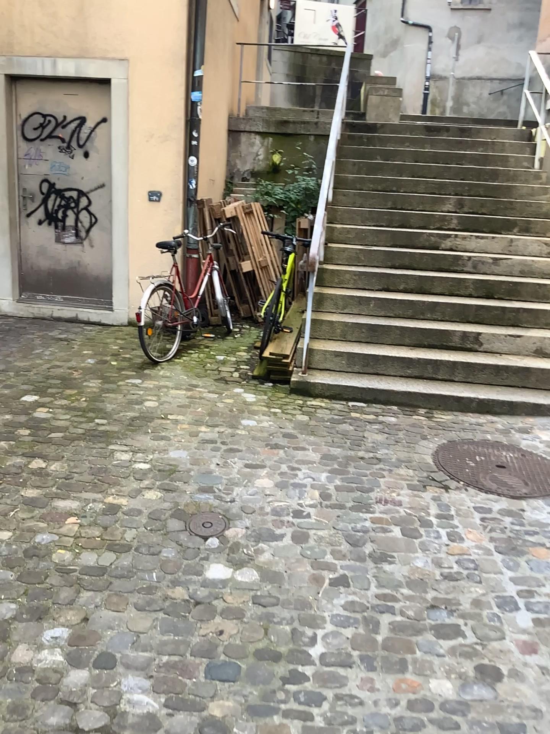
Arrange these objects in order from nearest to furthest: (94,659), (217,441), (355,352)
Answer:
(94,659), (217,441), (355,352)

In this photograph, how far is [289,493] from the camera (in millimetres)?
3004

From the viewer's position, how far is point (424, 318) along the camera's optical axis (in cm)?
496

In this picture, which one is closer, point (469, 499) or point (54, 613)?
point (54, 613)

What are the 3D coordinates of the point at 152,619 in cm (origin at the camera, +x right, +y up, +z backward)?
(-43, -91, -213)

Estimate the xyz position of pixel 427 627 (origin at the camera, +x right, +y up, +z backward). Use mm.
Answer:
(537, -944, -2137)

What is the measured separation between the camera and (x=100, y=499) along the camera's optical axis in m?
2.87

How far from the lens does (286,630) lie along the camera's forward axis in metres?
2.11

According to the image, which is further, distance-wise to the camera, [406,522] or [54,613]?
[406,522]

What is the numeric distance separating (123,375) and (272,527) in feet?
7.29

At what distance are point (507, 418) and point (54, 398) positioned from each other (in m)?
3.04

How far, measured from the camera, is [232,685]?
1.88 metres

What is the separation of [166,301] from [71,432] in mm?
1641

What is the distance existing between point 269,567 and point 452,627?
72cm

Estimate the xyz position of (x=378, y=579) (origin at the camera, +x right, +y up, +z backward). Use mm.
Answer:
(410, -865, -2393)

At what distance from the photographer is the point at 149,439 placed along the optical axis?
3521 mm

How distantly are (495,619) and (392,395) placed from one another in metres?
2.29

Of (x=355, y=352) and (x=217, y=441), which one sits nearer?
(x=217, y=441)

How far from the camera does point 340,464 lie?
335 centimetres

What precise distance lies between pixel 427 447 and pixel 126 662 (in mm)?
2258

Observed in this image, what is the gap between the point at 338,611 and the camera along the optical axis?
7.25ft

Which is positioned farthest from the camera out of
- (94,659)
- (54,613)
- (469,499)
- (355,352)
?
(355,352)

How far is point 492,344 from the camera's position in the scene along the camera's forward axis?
4688mm
